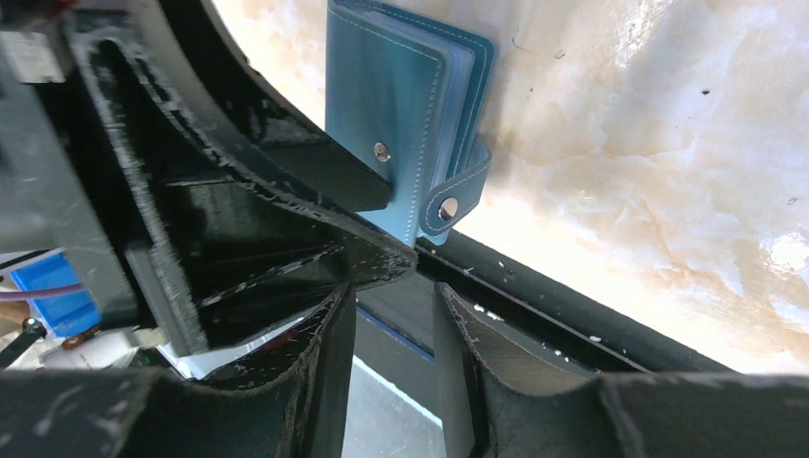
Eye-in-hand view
In the direction the fingers point, how far is the card holder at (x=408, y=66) ahead of the jaws? In centimetres, please. Reply in plain English.

In the pointing direction, the distance still to close between the jaws and the card holder is 7 centimetres.

